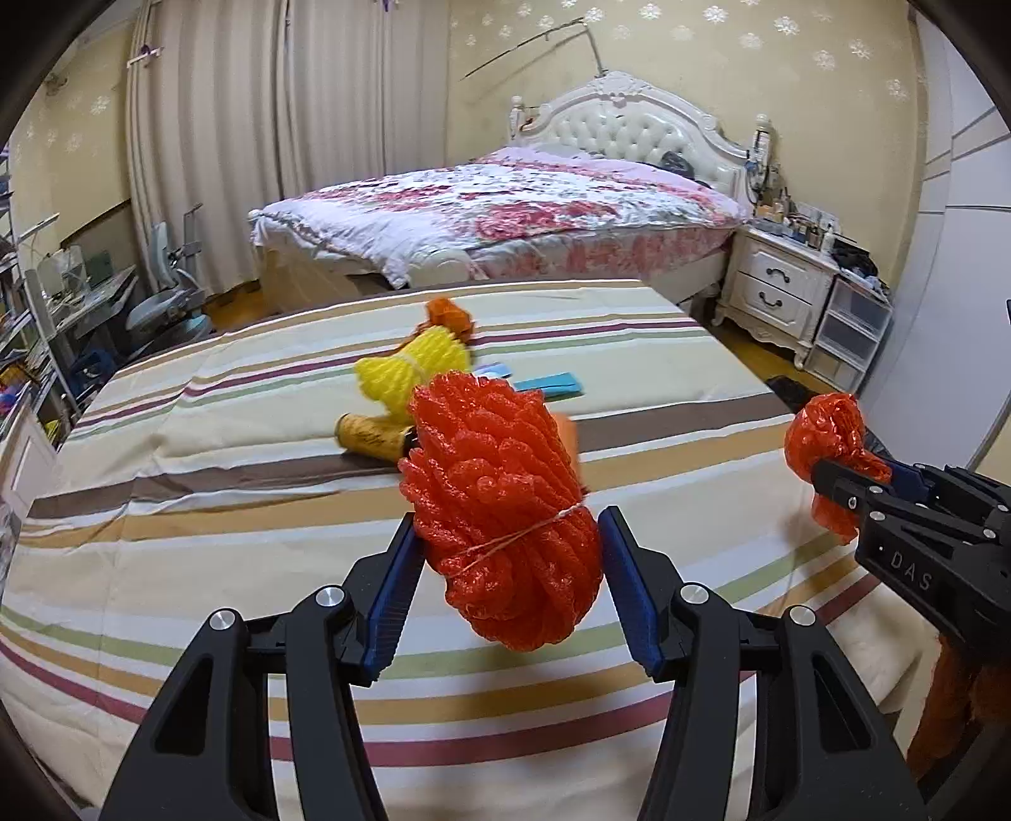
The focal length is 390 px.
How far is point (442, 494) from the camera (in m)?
0.102
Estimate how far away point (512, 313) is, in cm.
37.8
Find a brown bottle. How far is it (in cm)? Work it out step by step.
Pixel: (370, 436)
Opposite edges: (371, 456), (382, 417)
Span in the image = sqrt((382 - 371)**2 + (456 - 417)**2) = 41 px
Physical span ~ 2.4 cm
Distance from the camera = focal length * physical span / span in the image = 390 * 2.4 / 41 = 22.8 cm
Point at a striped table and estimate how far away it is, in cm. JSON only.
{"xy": [190, 480], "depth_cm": 20.6}
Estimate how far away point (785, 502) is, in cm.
20.1
